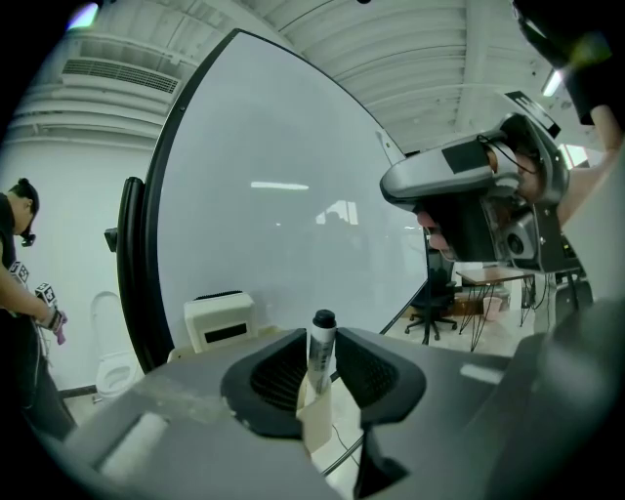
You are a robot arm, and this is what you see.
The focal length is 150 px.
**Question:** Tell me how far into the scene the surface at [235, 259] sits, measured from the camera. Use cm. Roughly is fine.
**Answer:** 15 centimeters

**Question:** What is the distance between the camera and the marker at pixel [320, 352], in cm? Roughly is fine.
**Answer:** 10 centimeters

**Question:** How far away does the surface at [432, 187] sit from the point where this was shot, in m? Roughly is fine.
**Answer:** 0.08 meters

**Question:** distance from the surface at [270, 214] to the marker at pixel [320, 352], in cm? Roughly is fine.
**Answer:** 16 centimeters

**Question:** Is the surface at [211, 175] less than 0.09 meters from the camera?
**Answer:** no

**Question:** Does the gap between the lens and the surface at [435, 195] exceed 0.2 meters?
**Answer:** no

